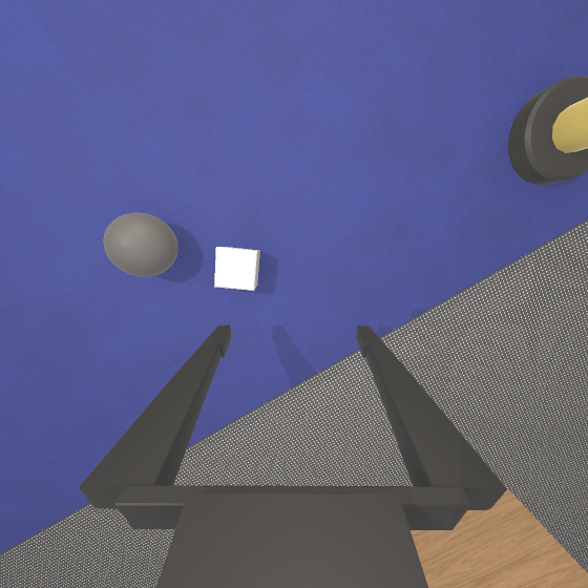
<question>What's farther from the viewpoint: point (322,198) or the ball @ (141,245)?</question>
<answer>point (322,198)</answer>
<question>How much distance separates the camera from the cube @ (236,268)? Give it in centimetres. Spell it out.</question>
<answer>twenty-two centimetres</answer>
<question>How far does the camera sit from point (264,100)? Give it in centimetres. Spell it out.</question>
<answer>twenty-two centimetres</answer>
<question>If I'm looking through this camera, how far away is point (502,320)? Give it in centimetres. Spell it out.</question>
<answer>one hundred two centimetres</answer>
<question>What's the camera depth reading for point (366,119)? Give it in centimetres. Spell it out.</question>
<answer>twenty-three centimetres</answer>
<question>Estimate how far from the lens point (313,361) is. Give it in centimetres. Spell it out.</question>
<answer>twenty-eight centimetres</answer>
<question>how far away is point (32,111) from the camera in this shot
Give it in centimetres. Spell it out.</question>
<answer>twenty-one centimetres</answer>
